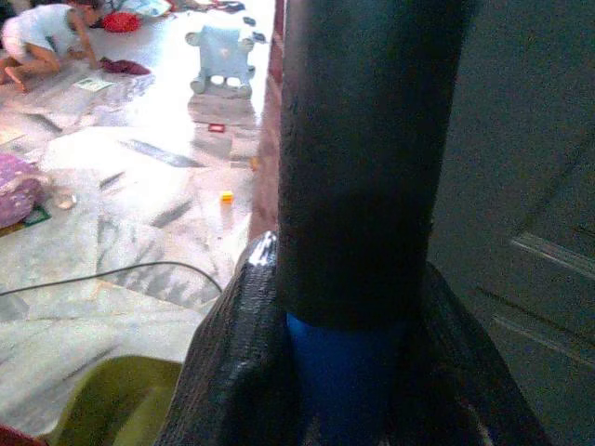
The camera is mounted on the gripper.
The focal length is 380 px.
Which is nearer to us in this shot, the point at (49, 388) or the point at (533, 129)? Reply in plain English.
The point at (533, 129), it seems.

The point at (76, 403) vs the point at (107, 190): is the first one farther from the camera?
No.

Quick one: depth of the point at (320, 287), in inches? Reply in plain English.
The depth is 2.3in.

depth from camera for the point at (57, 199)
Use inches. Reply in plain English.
Close to 45.9in.

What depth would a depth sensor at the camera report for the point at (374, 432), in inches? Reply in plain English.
Estimated at 2.7in.

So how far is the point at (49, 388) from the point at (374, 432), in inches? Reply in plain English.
approx 36.5in

